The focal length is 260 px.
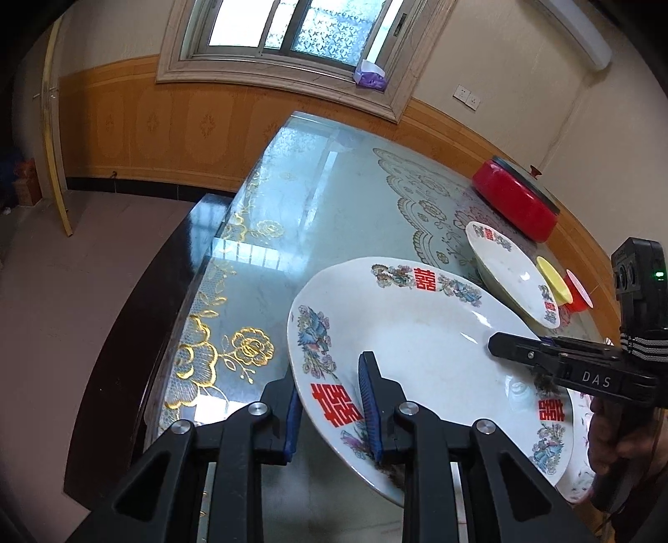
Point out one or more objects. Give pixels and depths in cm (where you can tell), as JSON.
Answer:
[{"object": "small red bowl", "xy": [580, 288]}, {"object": "large white plate", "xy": [418, 334], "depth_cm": 16.8}, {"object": "yellow bowl", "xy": [553, 280]}, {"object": "glass-topped table", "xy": [292, 209]}, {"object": "red lidded pot", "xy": [518, 201], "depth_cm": 55.0}]

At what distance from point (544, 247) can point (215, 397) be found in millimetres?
997

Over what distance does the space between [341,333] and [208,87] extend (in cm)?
151.4

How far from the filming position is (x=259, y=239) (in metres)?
0.219

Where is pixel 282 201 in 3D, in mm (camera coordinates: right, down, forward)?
(-57, -101, 270)

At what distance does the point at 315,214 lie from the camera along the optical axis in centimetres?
27.2

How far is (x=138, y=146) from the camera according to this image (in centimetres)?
108.3

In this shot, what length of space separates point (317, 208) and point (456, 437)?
0.874ft

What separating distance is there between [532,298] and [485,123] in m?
1.417

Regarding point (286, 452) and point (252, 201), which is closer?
point (286, 452)

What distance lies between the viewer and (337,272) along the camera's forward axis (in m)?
0.166

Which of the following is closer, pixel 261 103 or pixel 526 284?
pixel 526 284

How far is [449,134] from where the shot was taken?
1.179 metres

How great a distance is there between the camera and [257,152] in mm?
1262

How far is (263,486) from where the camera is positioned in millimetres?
102

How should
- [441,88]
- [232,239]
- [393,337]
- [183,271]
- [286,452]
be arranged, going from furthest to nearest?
[441,88], [183,271], [232,239], [393,337], [286,452]

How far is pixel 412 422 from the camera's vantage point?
7.0cm

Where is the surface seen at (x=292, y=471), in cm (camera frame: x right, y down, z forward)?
(-2.2, 9.7, 11.3)
